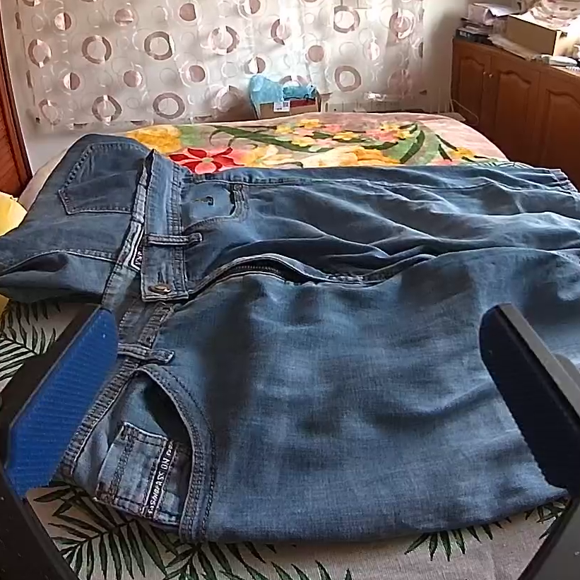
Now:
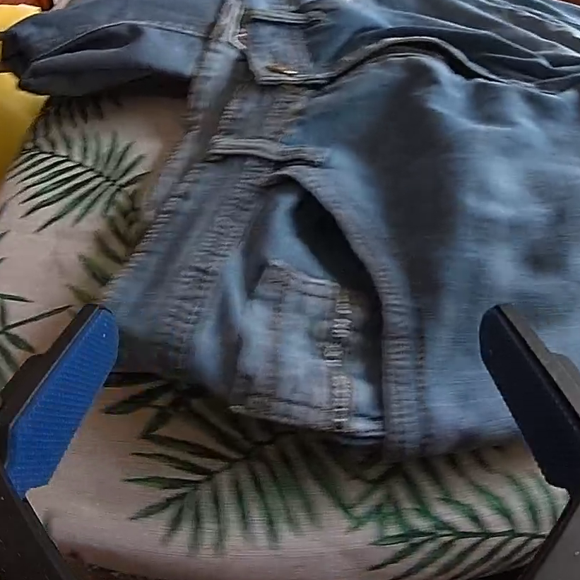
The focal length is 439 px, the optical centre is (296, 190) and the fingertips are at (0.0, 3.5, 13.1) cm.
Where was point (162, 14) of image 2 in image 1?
[84, 242]
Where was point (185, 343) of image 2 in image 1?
[73, 463]
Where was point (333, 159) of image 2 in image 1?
[177, 358]
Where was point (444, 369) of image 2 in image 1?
[227, 493]
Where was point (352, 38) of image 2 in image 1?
[220, 255]
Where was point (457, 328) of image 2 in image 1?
[239, 469]
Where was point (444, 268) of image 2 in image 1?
[236, 431]
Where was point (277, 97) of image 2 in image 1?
[154, 311]
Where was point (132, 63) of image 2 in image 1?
[61, 284]
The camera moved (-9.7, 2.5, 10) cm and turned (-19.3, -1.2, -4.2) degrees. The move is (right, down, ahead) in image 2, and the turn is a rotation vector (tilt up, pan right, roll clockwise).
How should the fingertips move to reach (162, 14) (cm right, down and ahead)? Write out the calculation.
Same point in image 1: (84, 242)
Lens distortion: too large to triangulate
Estimated depth ≈ 25.6 cm
Right of the camera ≈ -8.6 cm
Down from the camera ≈ -11.3 cm
Offset = (right, down, depth) − fingertips = (-8.6, -11.3, 25.6) − (0.0, 3.5, 13.1) = (-8.6, -14.8, 12.5) cm
Between the fingers? no
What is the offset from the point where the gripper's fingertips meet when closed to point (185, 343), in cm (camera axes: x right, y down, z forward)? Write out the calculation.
Same point in image 1: (73, 463)
Lens distortion: too large to triangulate
Estimated depth ≈ 13.4 cm
Right of the camera ≈ -3.6 cm
Down from the camera ≈ 5.0 cm
Offset = (right, down, depth) − fingertips = (-3.6, 5.0, 13.4) − (0.0, 3.5, 13.1) = (-3.6, 1.5, 0.3) cm
Between the fingers? maybe
